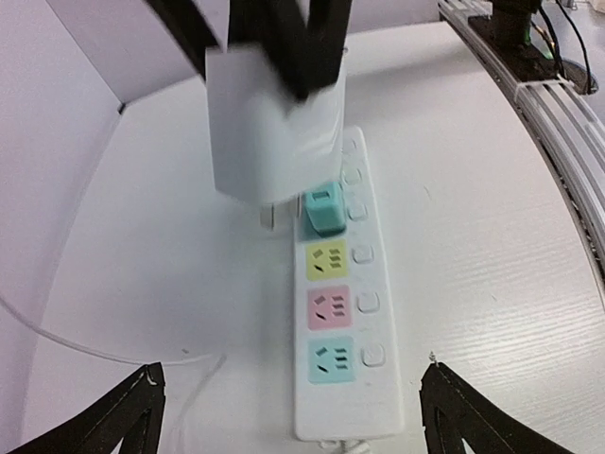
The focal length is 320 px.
1. Suppose something hits the white plug at (x=274, y=132) on the side opposite the strip at (x=368, y=416). Does the white plug at (x=274, y=132) move right or left in the image?
Right.
2. If a level laser beam moves upward across the image from its bottom, which of the strip at (x=368, y=416) or the white plug at (x=274, y=132) does it cross first?
The strip.
3. A gripper starting at the camera moves straight at a fixed speed. Which of the white plug at (x=274, y=132) or the strip at (x=368, y=416) takes more time to reach?
The strip.
4. If a caption for this image read 'the white plug at (x=274, y=132) is on the right, the strip at (x=368, y=416) is on the left', would the caption contain an error?
Yes.
5. If you rotated this photo by 180 degrees, would the teal plug at (x=324, y=208) be the higher of the two, compared with the white plug at (x=274, y=132)?
Yes.
